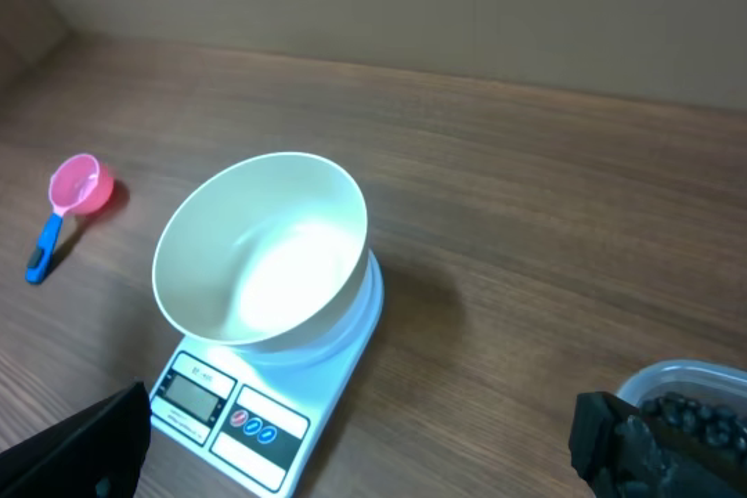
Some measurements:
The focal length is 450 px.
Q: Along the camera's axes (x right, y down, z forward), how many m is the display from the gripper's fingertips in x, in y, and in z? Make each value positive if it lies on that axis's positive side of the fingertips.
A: (-0.149, 0.086, 0.273)
